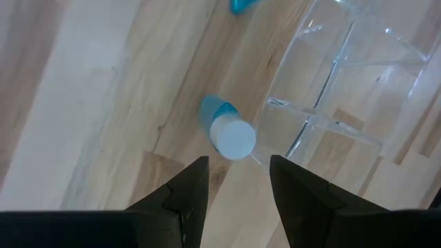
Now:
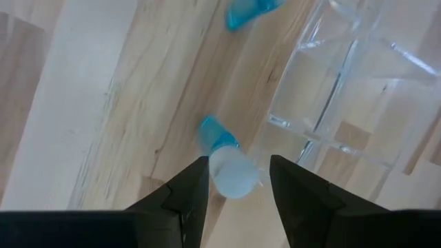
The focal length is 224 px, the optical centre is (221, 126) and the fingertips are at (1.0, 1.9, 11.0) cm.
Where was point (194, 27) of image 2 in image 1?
[201, 8]
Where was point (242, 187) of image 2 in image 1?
[244, 150]
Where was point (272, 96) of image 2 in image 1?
[271, 81]
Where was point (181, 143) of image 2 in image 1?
[183, 120]
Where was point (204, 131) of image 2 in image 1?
[205, 109]
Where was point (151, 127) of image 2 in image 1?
[156, 103]
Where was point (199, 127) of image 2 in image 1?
[201, 107]
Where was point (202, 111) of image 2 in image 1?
[204, 92]
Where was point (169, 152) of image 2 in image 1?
[172, 128]
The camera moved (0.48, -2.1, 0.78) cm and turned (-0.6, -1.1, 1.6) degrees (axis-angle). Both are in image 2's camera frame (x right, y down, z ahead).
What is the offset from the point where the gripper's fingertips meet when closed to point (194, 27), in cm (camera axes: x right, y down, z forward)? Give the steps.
Match in image 1: (201, 8)
Lens distortion: small
With the camera's turn undone = (201, 8) rotated by (0.6, 1.1, -1.6) degrees = (202, 6)
Parallax in y = 6 - 27 = -21 px
Pixels from centre = 6 - 126 = -120 px
Depth = (focal length · move down - pixels from centre · move ahead) / parallax = (224 · (-2.1) - (-120) · 0.78) / (-21) = (-470.4 - (-93.6)) / (-21) = -376.8 / (-21) = 17.9 cm
Right of the camera = (x - centre x) · depth / focal length = (194 - 221) · 17.9 / 224 = -2.2 cm
Down from the camera = (y - centre y) · depth / focal length = (27 - 126) · 17.9 / 224 = -7.9 cm
From the fingertips = (right, down, depth) - fingertips = (-2.2, -7.9, 17.9) - (1.0, 1.9, 11.0) = (-3.2, -9.8, 6.9) cm
Is that point where the fingertips would close? no
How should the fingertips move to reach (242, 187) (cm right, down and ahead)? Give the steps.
Match in image 1: (244, 150)
Lens distortion: small
With the camera's turn undone = (244, 150) rotated by (0.6, 1.1, -1.6) degrees = (249, 147)
Parallax in y = 147 - 187 = -40 px
Pixels from centre = 147 - 126 = 21 px
Depth = (focal length · move down - pixels from centre · move ahead) / parallax = (224 · (-2.1) - 21 · 0.78) / (-40) = (-470.4 - 16.38) / (-40) = -486.78 / (-40) = 12.2 cm
Right of the camera = (x - centre x) · depth / focal length = (242 - 221) · 12.2 / 224 = 1.1 cm
Down from the camera = (y - centre y) · depth / focal length = (187 - 126) · 12.2 / 224 = 3.3 cm
From the fingertips = (right, down, depth) - fingertips = (1.1, 3.3, 12.2) - (1.0, 1.9, 11.0) = (0.1, 1.4, 1.2) cm
Is that point where the fingertips would close? maybe
